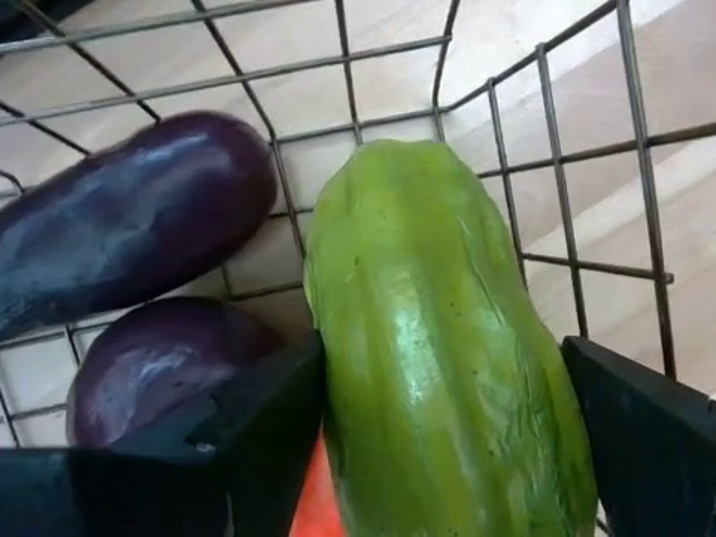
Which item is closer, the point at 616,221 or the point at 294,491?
the point at 294,491

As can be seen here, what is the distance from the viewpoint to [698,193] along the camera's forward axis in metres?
0.173

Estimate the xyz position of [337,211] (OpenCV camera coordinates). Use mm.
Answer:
(-4, -13, 107)

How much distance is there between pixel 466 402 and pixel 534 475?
16mm

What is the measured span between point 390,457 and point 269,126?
122 mm

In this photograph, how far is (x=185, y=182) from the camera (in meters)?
0.134

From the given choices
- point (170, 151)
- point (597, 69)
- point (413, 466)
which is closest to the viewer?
point (413, 466)

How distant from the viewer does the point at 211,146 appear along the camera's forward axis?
0.441 feet

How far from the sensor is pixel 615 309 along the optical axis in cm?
18.0

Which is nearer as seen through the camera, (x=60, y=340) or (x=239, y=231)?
(x=239, y=231)

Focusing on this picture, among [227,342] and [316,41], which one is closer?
[227,342]

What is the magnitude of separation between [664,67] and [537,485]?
0.166m

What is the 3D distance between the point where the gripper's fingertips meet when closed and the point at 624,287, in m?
0.110

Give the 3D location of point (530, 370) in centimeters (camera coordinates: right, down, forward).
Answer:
(3.0, 1.8, 8.2)

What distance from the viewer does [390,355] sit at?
3.35 inches

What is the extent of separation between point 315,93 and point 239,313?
0.265 feet

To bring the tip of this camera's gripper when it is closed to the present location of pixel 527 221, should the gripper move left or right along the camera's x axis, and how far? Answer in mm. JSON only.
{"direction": "right", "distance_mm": 43}

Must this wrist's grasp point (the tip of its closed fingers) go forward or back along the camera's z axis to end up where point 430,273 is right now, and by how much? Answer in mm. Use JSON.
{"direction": "back", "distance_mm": 18}

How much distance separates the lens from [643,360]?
183mm

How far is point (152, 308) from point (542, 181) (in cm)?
13.8

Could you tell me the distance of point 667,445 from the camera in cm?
6.3

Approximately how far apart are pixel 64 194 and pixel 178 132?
35 mm

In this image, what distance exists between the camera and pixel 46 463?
39 millimetres

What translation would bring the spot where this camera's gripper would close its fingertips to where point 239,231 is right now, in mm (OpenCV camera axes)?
(-54, -31, 35)

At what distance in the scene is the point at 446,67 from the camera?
0.556ft

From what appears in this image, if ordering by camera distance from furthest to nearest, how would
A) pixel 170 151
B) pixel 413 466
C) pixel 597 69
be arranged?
pixel 597 69
pixel 170 151
pixel 413 466

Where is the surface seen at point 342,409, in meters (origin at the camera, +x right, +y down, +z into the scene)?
(-0.003, 0.027, 0.092)
